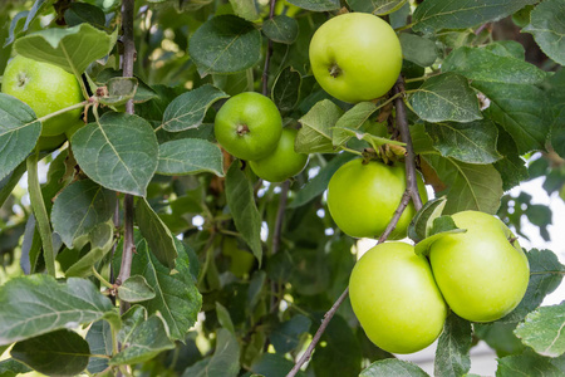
<question>Please tell me the depth of the thin twig near 408,145 as seen from the camera. Measure in inches.</question>
<answer>Approximately 25.0 in.</answer>
<question>How far from the camera would you say the green leaf near 491,67 is in inches?</question>
<answer>Approximately 24.8 in.</answer>
<question>Measure the straight-line distance from the dark green leaf near 244,207 to the thin twig near 408,145. Measure in inches.</question>
<answer>Approximately 7.6 in.</answer>
<question>Tell me the distance from the camera to the apple cluster near 259,137. Measure in inches.</question>
<answer>Approximately 26.8 in.</answer>
